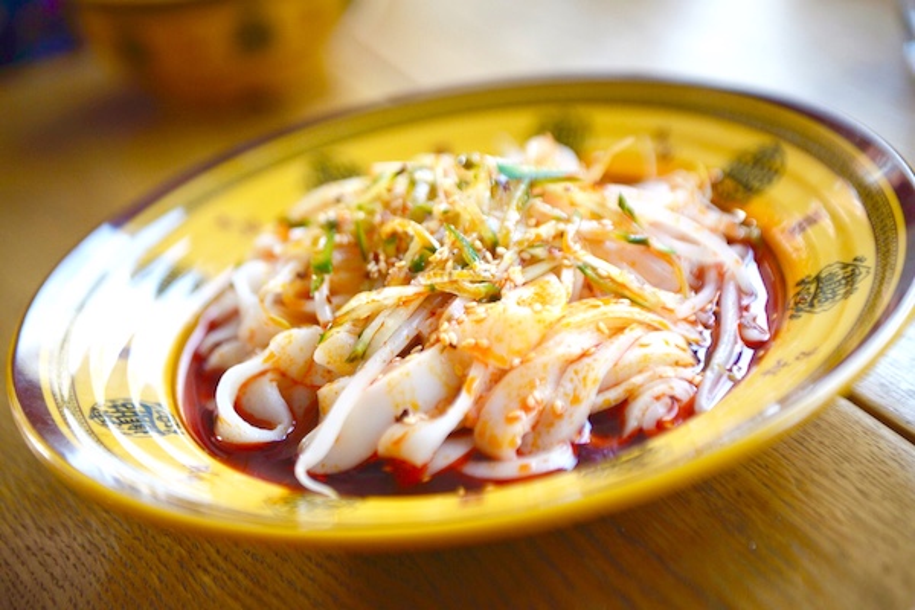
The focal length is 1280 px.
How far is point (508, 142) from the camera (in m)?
0.404
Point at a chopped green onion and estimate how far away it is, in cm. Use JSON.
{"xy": [534, 173], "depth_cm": 34.0}
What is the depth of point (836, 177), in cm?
32.3
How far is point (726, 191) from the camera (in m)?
0.362
